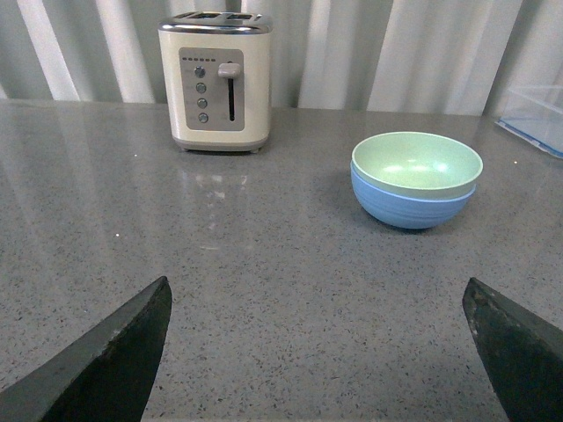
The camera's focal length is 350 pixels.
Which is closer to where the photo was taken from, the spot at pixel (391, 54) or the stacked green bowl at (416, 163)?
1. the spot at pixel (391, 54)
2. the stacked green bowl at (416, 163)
2.

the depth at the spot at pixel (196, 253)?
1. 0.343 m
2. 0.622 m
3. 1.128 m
1.

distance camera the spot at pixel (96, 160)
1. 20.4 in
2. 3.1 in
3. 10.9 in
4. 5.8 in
1.

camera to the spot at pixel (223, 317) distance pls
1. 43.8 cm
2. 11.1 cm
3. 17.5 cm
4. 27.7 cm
4.

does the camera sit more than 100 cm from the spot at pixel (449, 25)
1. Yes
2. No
2.

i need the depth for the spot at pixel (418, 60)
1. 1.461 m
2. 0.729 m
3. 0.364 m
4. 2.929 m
2.

